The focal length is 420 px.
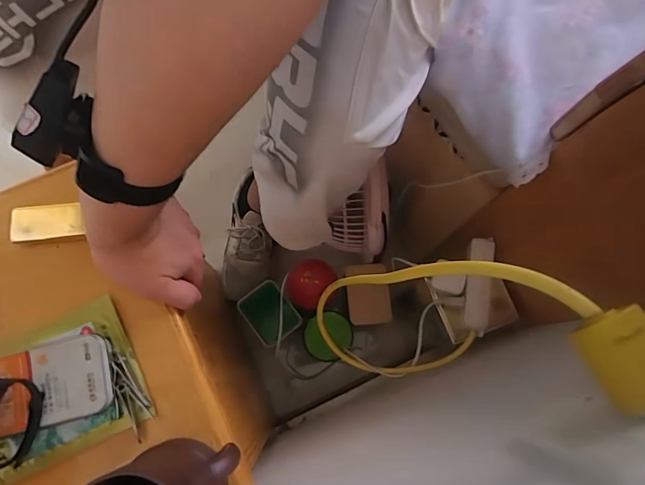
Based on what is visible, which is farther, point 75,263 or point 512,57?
point 512,57

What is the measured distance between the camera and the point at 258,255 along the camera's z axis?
31.60 inches

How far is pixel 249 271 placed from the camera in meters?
0.809

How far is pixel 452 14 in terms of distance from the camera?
47.4 cm

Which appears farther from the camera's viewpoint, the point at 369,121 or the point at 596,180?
the point at 596,180

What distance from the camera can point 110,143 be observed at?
0.880 ft

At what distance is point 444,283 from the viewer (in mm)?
561

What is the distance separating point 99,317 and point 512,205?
0.529 m

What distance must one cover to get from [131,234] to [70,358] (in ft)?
0.390

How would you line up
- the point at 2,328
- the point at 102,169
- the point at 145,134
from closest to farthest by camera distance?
1. the point at 145,134
2. the point at 102,169
3. the point at 2,328

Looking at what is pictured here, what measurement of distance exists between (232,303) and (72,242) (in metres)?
0.445

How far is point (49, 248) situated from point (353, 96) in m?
0.316

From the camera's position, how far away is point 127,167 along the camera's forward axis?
273 mm

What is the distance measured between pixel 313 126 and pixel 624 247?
31.0 cm

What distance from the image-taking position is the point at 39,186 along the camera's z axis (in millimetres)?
395

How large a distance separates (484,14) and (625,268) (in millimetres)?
295

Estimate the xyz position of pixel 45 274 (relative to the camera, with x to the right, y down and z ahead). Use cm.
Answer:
(-25.5, 3.0, 37.5)

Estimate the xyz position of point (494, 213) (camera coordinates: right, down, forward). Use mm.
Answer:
(252, -42, 618)

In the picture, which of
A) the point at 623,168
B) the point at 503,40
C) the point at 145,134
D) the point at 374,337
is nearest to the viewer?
the point at 145,134

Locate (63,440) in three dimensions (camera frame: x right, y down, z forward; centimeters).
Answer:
(-21.7, 16.6, 33.6)

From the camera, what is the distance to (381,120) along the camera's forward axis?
40.3cm

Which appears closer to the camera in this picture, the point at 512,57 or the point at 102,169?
the point at 102,169

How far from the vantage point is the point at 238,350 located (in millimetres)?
782
